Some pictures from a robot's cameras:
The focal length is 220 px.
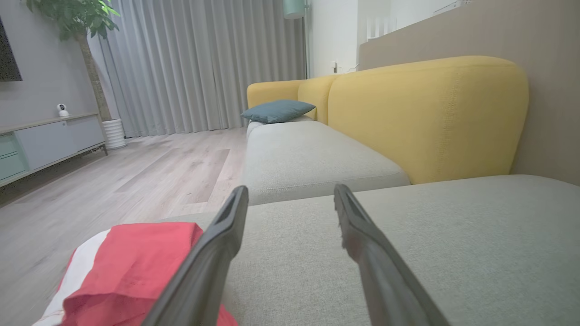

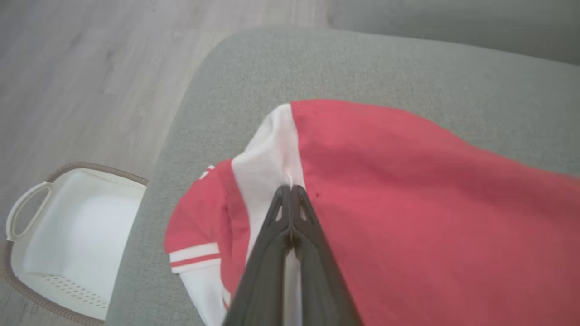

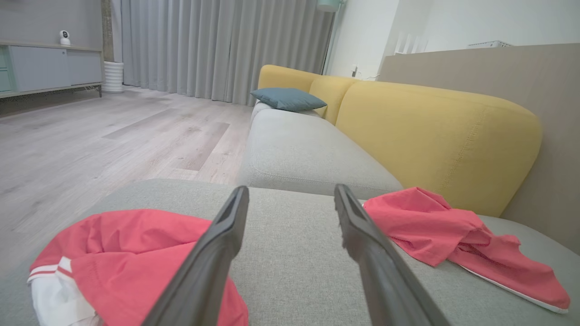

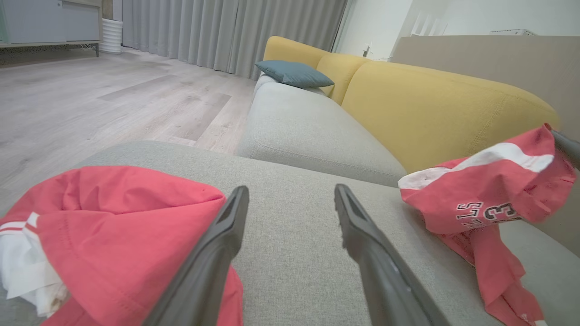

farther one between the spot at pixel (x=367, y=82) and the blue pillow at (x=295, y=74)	blue pillow at (x=295, y=74)
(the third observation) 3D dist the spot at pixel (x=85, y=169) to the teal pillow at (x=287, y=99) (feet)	4
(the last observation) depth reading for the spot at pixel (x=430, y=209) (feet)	1
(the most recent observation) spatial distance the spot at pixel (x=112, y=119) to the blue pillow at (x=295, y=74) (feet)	4
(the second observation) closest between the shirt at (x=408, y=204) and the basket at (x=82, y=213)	shirt
